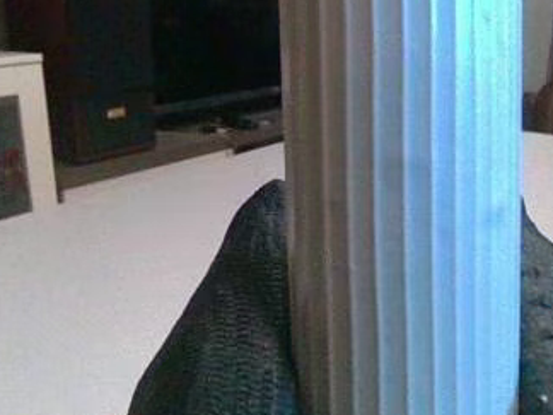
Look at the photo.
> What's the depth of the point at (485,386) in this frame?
That's 6.1 centimeters.
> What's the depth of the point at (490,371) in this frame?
That's 6.1 centimeters.
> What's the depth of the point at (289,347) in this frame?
That's 6.8 centimeters.
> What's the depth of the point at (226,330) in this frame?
That's 6.8 centimeters.
